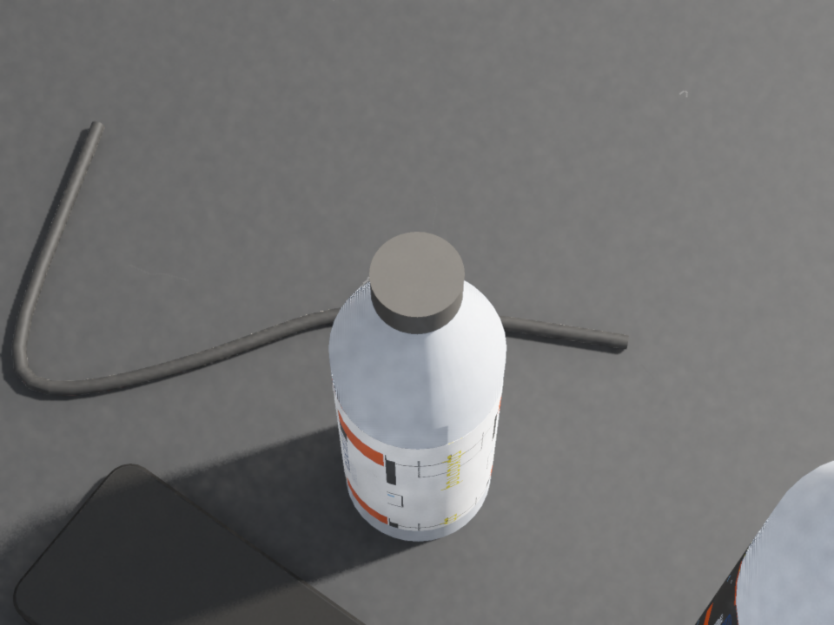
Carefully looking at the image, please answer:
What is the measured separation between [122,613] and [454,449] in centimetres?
16.7

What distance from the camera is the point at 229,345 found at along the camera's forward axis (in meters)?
0.661

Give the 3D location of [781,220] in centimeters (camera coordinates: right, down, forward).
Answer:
(16.8, -4.2, 69.4)

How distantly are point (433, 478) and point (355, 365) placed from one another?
0.073 metres

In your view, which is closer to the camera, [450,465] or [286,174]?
[450,465]

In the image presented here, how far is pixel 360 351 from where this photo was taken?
0.503 m

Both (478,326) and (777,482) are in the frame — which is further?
(777,482)

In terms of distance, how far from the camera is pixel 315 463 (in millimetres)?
644

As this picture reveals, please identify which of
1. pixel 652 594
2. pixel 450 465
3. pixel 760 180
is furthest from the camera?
pixel 760 180

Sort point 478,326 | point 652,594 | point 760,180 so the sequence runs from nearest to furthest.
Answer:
point 478,326, point 652,594, point 760,180

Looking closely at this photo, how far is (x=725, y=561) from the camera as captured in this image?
626 mm

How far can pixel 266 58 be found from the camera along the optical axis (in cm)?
73.3

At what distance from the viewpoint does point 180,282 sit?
0.681m

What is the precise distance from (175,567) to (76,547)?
4.2 cm

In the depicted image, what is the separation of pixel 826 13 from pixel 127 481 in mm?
406

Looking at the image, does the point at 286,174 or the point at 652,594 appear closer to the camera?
the point at 652,594

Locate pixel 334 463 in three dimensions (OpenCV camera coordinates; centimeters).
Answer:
(-3.5, 6.5, 64.4)

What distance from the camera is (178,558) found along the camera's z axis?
2.028 feet

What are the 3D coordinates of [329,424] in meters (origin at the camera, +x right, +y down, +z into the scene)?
(-0.038, 0.049, 0.652)

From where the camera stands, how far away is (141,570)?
24.25 inches

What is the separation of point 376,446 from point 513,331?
0.148 meters

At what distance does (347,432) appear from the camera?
1.810 feet

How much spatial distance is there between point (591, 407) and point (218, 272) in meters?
0.178
